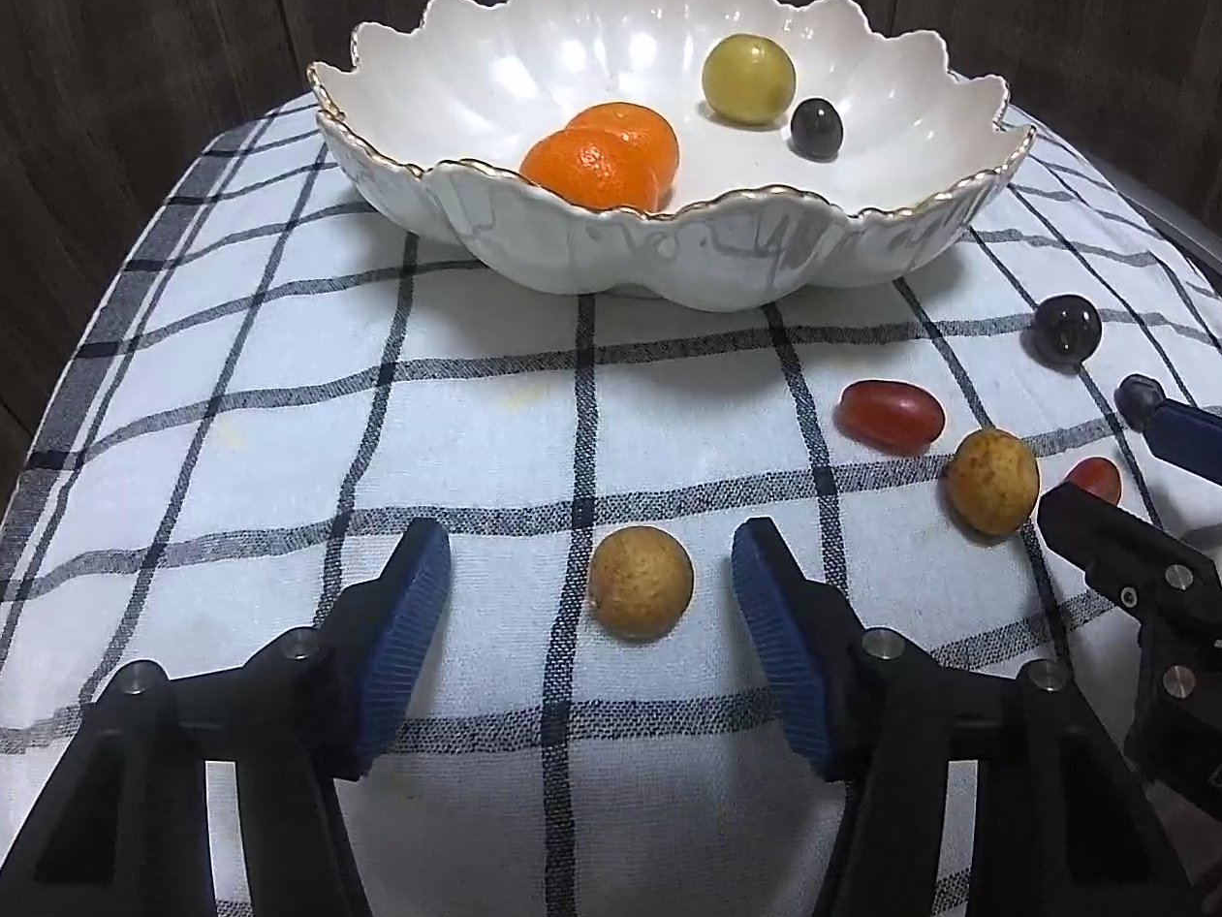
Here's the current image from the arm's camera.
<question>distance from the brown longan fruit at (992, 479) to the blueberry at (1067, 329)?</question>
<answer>About 8.7cm.</answer>
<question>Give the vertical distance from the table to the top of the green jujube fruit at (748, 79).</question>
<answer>About 5.1cm.</answer>
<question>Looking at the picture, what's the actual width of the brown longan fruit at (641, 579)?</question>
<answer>About 2.1cm.</answer>
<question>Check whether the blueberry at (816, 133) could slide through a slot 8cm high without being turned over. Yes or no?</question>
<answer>Yes.</answer>
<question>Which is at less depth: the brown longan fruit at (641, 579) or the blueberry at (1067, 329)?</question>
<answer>The brown longan fruit.</answer>
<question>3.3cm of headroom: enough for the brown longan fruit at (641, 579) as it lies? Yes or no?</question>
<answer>Yes.</answer>
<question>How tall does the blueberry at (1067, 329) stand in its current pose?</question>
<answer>About 2.5cm.</answer>
